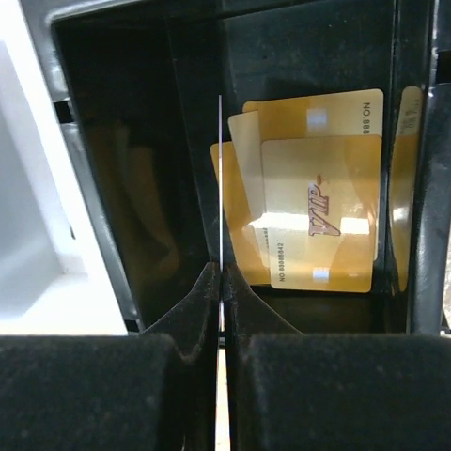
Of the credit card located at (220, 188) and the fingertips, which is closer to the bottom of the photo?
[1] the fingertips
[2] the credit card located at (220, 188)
1
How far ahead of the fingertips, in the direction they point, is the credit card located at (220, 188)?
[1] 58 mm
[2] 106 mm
1
